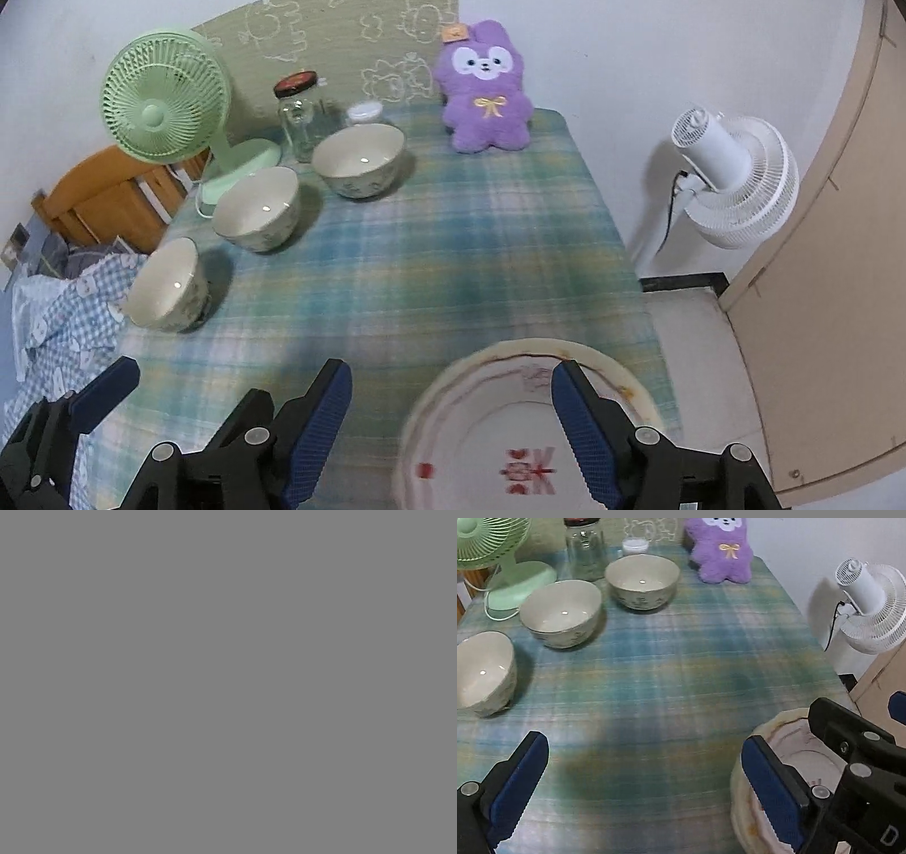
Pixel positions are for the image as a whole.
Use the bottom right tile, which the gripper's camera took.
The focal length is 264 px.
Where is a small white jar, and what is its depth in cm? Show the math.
Position in the image: (635, 546)
Opposite edges: (621, 546), (649, 546)
Span in pixels = 649 − 621 = 28 px
Actual span ≈ 5.2 cm
Depth = focal length × actual span ÷ span in pixels = 264 × 5.2 ÷ 28 = 49.0 cm
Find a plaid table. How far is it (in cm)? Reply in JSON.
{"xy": [683, 663], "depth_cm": 37.5}
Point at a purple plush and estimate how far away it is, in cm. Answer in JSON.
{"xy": [719, 537], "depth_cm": 46.7}
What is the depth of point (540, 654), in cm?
38.8
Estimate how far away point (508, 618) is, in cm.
44.5
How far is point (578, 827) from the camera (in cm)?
23.1
